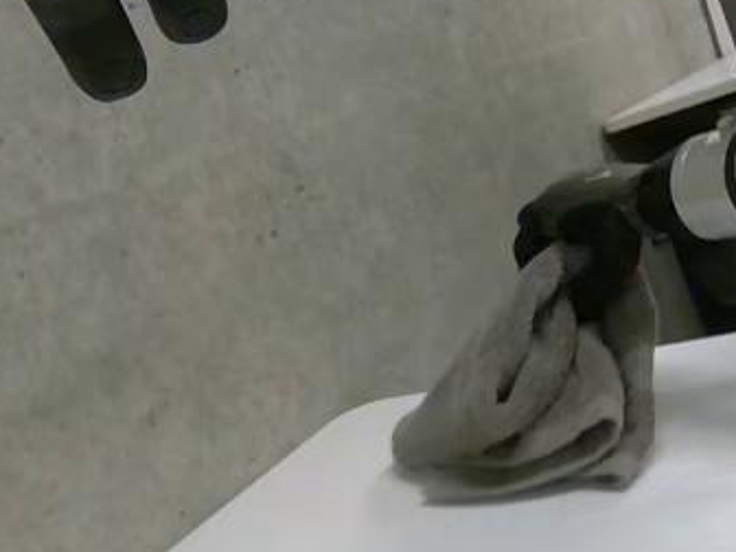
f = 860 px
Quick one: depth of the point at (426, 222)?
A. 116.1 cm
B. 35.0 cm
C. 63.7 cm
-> A
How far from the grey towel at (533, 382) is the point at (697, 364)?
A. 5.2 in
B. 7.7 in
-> B
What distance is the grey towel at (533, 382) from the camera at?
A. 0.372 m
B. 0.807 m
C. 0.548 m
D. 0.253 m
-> C
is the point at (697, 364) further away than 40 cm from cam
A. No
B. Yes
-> B
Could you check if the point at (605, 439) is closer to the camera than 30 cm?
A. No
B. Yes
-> A
